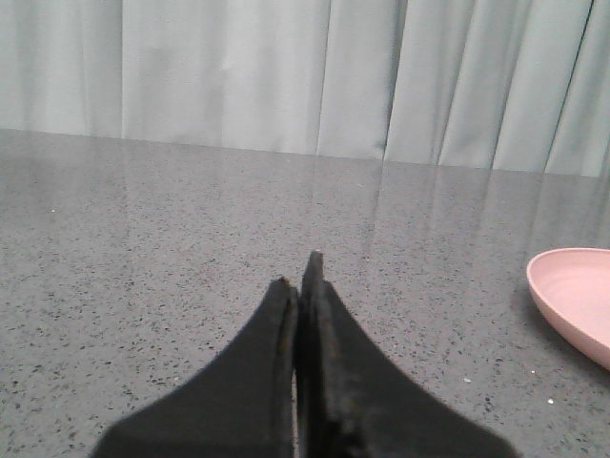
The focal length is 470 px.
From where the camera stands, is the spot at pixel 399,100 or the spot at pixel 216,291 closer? spot at pixel 216,291
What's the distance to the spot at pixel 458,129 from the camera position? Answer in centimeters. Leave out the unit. 78.1
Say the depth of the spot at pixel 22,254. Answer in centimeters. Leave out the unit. 35.8
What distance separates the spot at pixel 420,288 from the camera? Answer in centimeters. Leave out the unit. 36.1
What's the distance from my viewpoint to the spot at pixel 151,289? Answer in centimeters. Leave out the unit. 32.5
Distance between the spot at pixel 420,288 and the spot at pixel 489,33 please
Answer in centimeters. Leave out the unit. 53.4
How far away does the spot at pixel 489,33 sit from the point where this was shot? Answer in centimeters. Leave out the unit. 73.1
